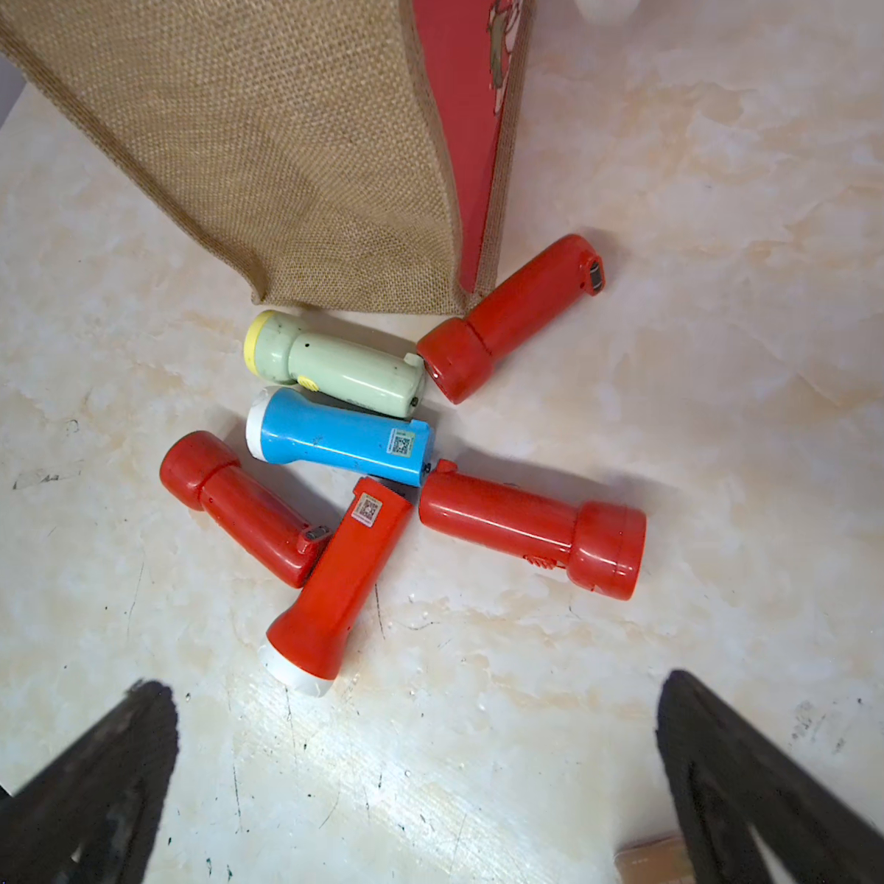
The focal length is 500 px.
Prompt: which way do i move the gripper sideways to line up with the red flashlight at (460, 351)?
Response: right

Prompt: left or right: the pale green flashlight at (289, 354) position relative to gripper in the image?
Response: left

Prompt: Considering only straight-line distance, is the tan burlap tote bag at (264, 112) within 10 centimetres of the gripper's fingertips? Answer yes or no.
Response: no

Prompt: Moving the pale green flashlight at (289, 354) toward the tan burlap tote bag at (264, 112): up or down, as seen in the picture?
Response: up

